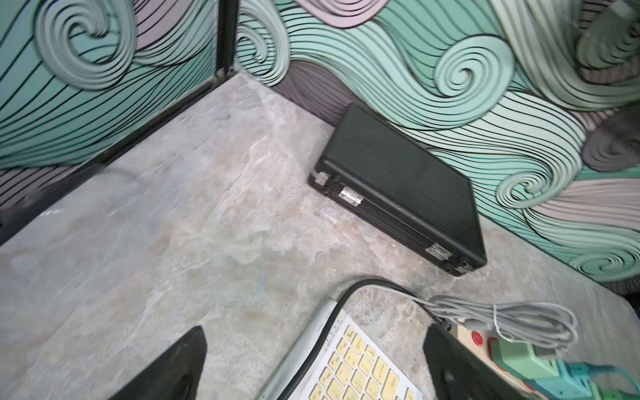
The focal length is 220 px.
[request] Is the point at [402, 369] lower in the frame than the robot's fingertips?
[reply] Yes.
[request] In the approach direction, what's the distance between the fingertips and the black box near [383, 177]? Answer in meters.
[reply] That'd be 0.269 meters.
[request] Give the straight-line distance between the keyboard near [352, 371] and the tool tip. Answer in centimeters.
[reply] 19.6 centimeters away.
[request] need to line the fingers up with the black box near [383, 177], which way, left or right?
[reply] Looks like right.
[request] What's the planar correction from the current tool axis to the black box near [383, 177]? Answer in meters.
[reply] Go 0.107 meters to the right and 0.035 meters down.
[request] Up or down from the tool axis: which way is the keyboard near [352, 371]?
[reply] In the gripper's own frame, pointing straight at the keyboard near [352, 371] requires the gripper to move down.
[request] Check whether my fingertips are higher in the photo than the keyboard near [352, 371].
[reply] Yes.
